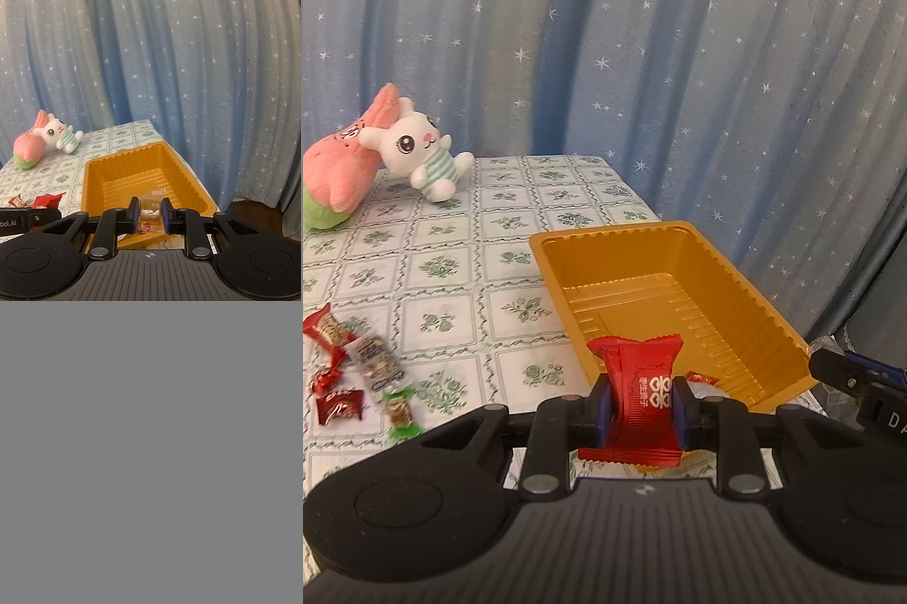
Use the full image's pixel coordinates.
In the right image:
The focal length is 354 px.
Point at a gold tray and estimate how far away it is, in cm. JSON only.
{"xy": [748, 302], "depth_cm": 36.9}
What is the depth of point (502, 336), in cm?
32.8
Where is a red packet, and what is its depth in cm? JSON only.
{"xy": [642, 400], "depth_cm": 13.3}
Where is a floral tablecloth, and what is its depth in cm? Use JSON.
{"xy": [465, 283], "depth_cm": 36.5}
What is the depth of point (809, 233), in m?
1.069
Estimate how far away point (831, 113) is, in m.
0.792
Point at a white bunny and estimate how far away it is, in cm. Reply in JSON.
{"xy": [418, 150], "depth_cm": 40.5}
